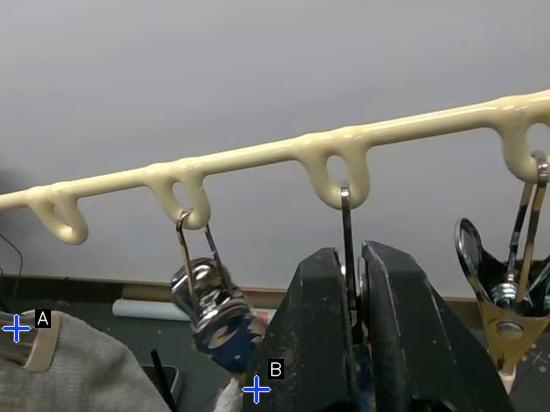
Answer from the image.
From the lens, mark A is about 18.3 centimetres away.
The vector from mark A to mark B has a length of 15.5 centimetres.
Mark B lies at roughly 6.4 centimetres from the camera.
